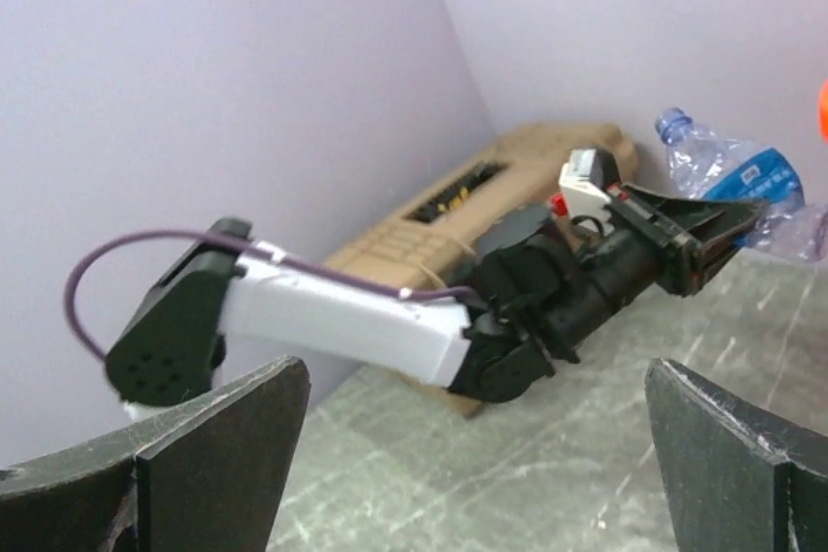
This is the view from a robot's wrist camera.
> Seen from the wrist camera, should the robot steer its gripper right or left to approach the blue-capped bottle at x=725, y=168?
right
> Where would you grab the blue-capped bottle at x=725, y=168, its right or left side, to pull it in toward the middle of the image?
left
